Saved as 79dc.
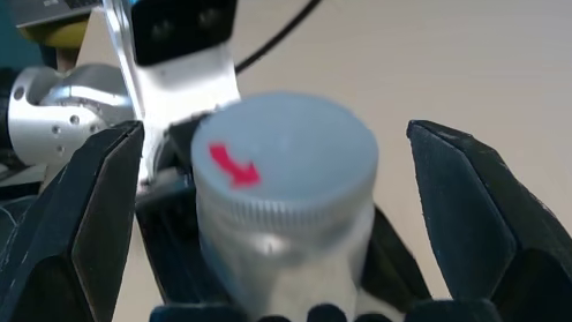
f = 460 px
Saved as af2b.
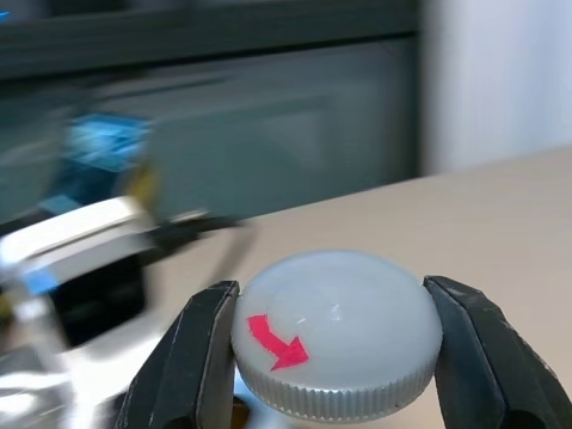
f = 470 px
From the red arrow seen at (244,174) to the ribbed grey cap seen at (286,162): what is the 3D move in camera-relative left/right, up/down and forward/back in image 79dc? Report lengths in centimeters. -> right by 1.2, up by 0.3, forward by 0.3
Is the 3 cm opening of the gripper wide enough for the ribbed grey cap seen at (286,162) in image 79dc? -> no
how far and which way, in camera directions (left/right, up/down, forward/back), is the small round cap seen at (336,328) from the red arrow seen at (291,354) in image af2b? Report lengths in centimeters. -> right by 1.1, up by 0.5, forward by 0.6
